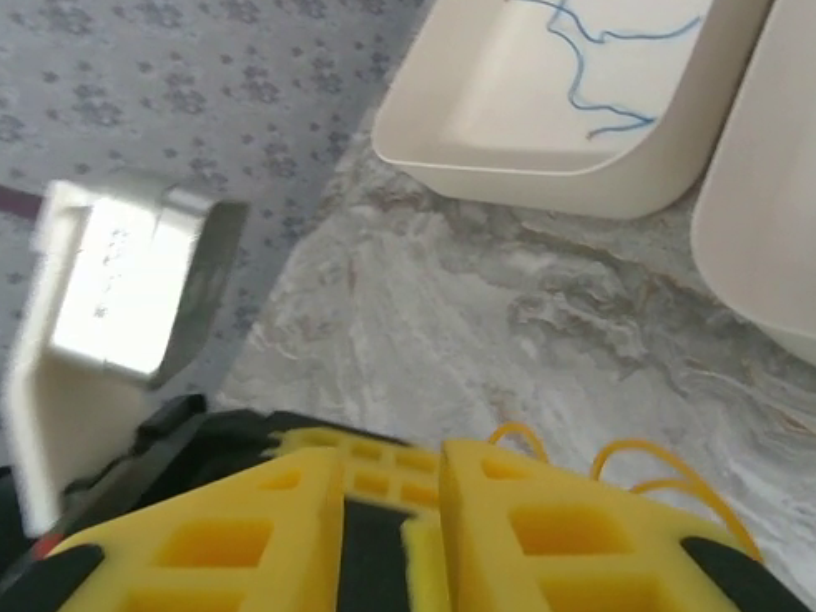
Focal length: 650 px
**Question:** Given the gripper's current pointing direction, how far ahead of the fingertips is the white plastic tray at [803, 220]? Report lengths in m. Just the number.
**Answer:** 0.236

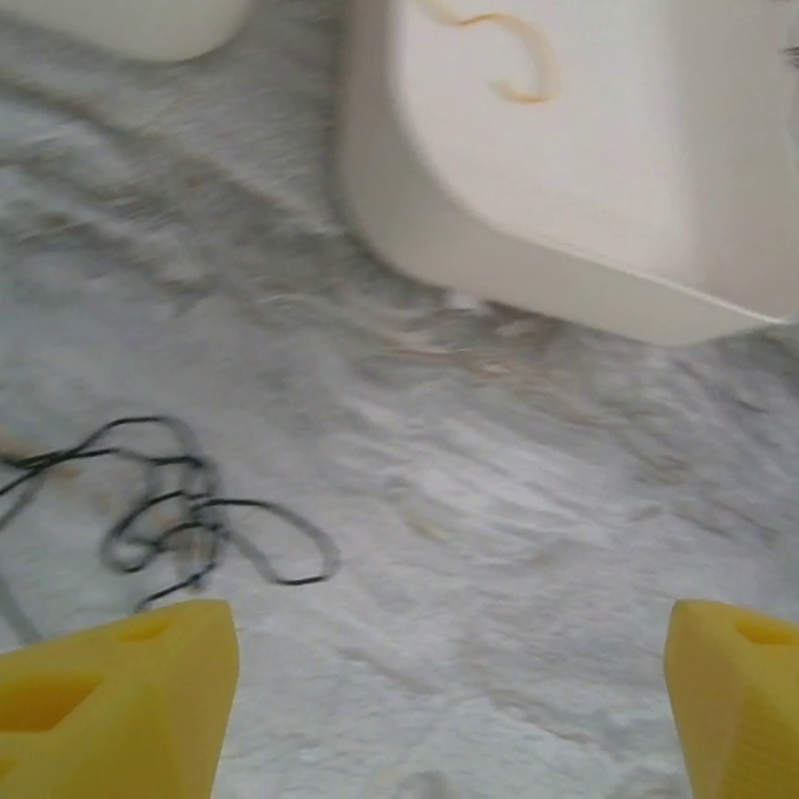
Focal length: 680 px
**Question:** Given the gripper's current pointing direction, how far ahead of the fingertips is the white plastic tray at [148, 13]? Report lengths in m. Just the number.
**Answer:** 0.197

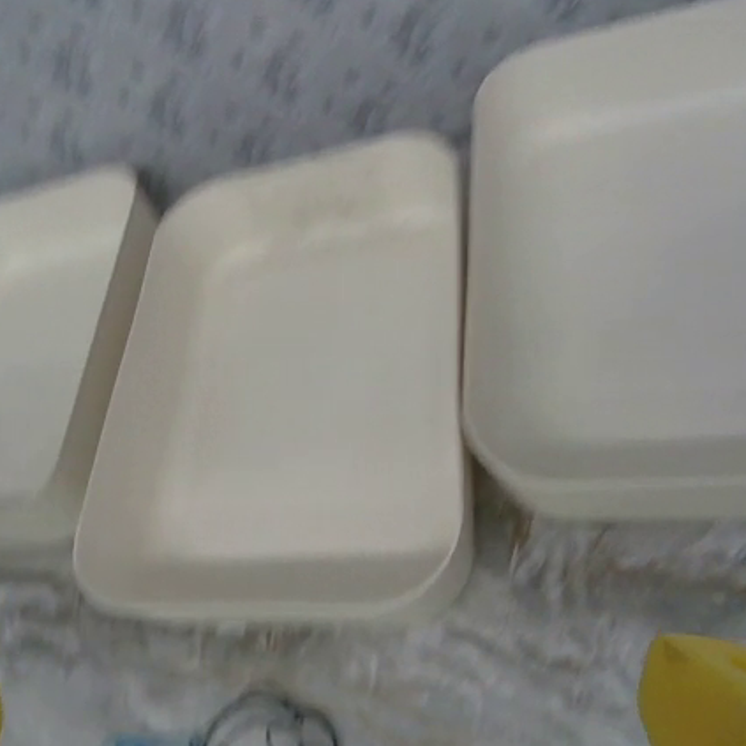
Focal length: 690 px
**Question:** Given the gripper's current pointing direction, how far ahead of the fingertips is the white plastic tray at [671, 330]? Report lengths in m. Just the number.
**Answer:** 0.355

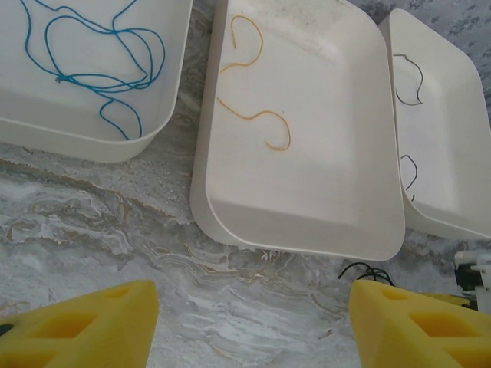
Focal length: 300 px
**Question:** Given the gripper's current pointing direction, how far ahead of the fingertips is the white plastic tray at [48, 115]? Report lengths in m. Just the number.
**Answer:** 0.207

